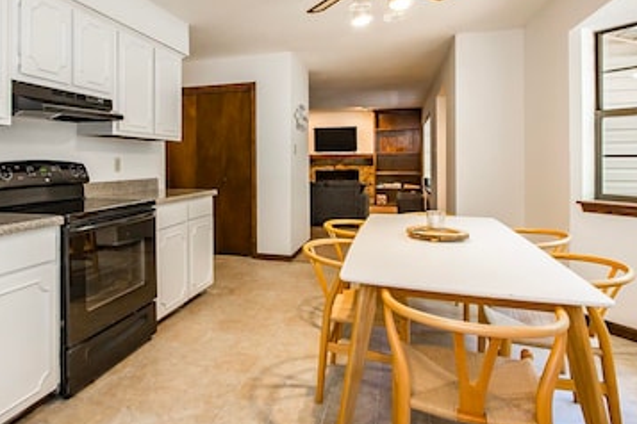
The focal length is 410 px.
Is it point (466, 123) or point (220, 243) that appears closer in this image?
point (466, 123)

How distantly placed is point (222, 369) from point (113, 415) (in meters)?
0.59

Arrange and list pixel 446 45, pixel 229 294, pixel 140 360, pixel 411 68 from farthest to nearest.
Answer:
1. pixel 411 68
2. pixel 446 45
3. pixel 229 294
4. pixel 140 360

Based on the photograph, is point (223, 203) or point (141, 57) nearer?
point (141, 57)

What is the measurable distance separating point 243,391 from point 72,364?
2.78ft

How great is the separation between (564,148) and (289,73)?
2.74m

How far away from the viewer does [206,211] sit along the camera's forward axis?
11.1 feet

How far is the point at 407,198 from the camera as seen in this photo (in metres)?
8.94

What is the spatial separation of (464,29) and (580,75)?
50.1 inches

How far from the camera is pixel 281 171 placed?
15.4 ft

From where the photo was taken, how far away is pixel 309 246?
7.07 feet

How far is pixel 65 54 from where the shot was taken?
84.4 inches

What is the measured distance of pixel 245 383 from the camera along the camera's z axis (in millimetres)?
2206

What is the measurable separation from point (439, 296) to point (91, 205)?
192 cm

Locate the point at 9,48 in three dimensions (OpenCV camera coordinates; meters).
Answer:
(-1.56, -0.82, 1.80)

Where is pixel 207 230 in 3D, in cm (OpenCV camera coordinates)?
(-97, 14, 346)

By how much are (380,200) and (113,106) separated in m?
7.92

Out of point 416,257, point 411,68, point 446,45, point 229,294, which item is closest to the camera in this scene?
point 416,257

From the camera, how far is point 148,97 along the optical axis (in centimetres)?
295

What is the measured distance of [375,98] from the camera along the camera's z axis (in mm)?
8324

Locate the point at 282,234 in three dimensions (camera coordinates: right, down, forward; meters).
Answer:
(-0.45, 0.22, 4.78)

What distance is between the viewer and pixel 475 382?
1.38 meters

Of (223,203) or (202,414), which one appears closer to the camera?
(202,414)
